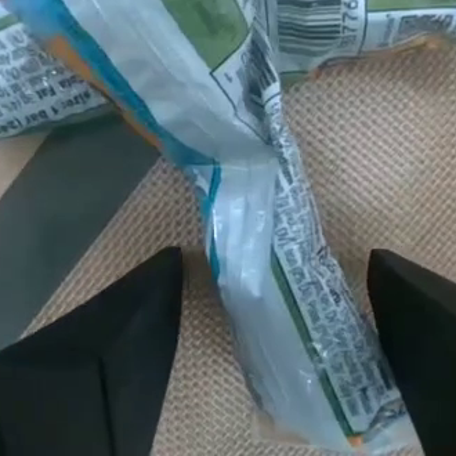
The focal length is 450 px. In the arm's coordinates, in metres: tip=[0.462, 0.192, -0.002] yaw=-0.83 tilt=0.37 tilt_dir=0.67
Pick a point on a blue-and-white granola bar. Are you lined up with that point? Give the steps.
Blue-and-white granola bar: pixel (268, 254)
Spot straight below the gripper: (275, 278)
Gap right in the picture ≈ -0.004 m
Gap up in the picture ≈ 0.009 m
Picture right, in the arm's axes = (cos(yaw), sin(yaw)) = (cos(-0.83), sin(-0.83)) = (0.675, -0.738)
Picture up, in the arm's axes = (-sin(yaw), cos(yaw)) = (0.738, 0.675)
Move = gap right × picture right + gap up × picture up = -0.004 × (0.675, -0.738) + 0.009 × (0.738, 0.675) = (0.004, 0.009) m
Goal = tip + move = (0.462, 0.192) + (0.004, 0.009) = (0.466, 0.201) m
Distance to move = √(0.004² + 0.009²) = 0.010 m
Lined up (within 0.02 m)? 0.010 < 0.02, so yes
